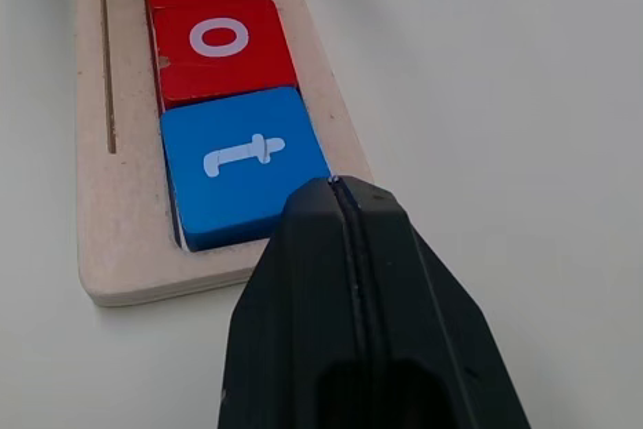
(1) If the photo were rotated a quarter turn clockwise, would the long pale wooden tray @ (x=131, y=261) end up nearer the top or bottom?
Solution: Top
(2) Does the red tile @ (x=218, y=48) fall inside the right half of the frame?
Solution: No
